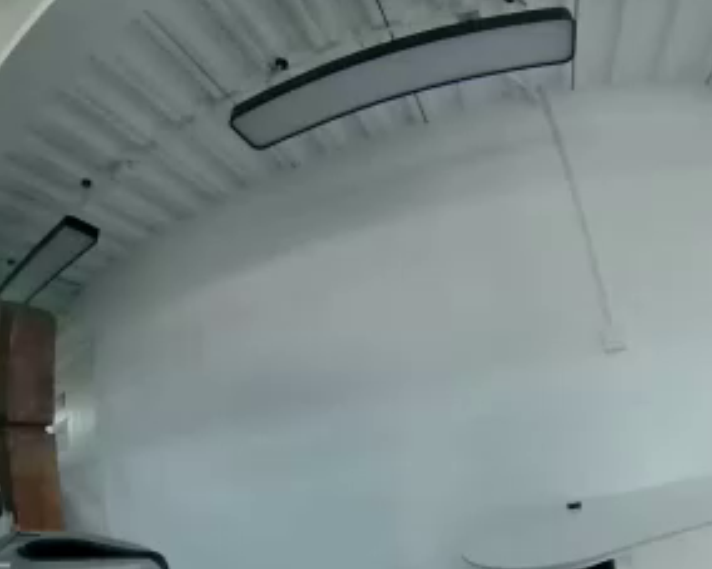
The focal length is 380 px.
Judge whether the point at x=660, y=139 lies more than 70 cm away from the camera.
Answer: Yes.
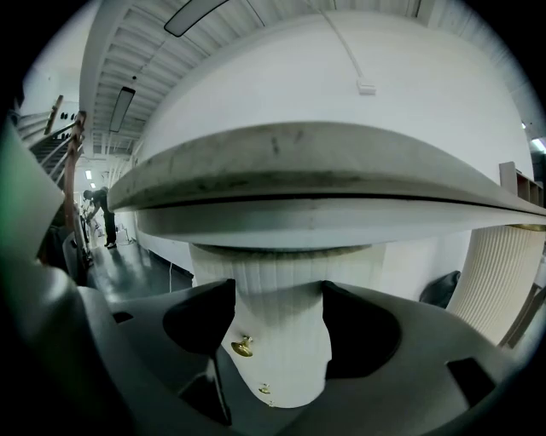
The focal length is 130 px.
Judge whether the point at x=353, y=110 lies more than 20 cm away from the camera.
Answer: Yes.
